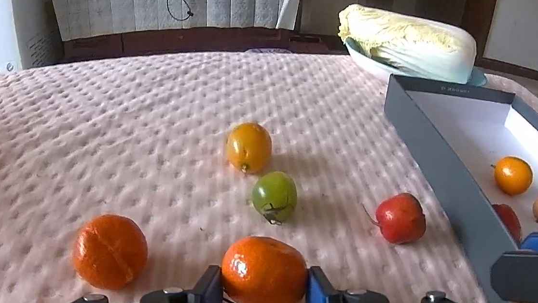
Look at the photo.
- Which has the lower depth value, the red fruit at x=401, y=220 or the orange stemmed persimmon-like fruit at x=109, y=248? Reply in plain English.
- Closer: the orange stemmed persimmon-like fruit
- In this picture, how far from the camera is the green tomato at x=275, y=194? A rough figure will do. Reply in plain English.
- The camera is 21 cm from the green tomato at x=275, y=194.
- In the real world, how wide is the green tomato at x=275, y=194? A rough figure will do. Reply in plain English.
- It's about 3 cm across.
